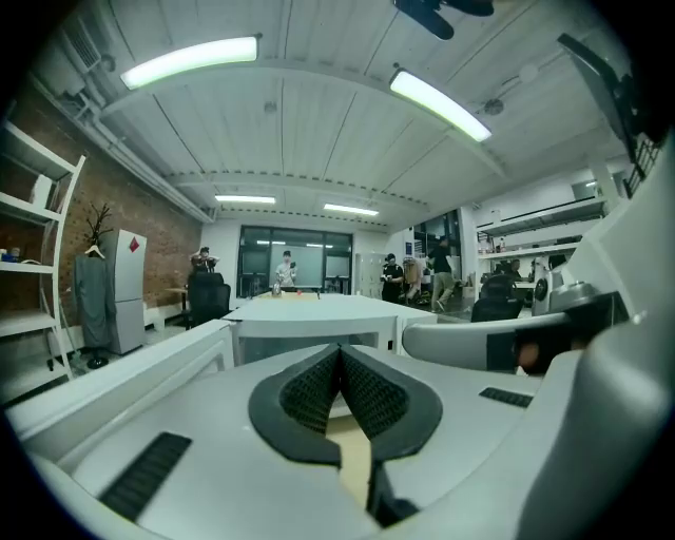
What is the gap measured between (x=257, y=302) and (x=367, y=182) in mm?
3034

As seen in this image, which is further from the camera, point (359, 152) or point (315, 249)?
point (315, 249)

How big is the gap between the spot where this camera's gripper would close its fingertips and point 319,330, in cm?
19.3

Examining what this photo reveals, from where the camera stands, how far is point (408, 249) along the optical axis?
5190mm

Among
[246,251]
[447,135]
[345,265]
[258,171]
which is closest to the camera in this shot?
[447,135]

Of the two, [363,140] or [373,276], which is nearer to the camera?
[363,140]

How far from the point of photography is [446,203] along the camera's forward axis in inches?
121.28

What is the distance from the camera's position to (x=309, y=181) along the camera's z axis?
106.50 inches

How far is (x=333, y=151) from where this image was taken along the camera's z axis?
2.026 metres

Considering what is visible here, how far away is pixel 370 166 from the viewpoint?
2316mm

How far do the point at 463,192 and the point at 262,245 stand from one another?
5.185 metres

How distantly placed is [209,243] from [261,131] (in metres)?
3.552

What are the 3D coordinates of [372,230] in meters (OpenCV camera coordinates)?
(1.124, -1.215, 4.986)

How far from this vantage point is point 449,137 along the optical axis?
4.814ft

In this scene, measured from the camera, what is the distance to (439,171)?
7.176ft

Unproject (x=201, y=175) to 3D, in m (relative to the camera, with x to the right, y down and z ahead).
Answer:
(-2.417, -1.649, 2.078)

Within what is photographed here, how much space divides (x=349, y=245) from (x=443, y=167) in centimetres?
343.1

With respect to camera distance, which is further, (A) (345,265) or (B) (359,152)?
(A) (345,265)

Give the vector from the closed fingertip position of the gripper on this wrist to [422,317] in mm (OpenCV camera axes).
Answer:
(175, 55, 204)

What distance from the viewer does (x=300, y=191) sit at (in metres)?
3.174

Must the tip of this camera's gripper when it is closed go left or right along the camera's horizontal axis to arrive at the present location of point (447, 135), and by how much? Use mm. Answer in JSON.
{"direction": "right", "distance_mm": 1403}

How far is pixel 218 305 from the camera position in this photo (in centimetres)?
156.2

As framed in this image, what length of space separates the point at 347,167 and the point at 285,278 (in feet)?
8.606

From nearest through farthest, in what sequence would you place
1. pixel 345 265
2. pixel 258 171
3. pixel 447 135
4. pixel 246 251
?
1. pixel 447 135
2. pixel 258 171
3. pixel 246 251
4. pixel 345 265

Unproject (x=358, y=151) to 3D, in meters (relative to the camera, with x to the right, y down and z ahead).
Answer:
(0.293, -1.703, 2.006)

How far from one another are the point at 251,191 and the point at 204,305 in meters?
2.663

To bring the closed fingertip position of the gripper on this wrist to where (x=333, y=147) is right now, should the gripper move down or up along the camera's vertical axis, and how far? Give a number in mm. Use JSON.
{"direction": "up", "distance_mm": 1768}
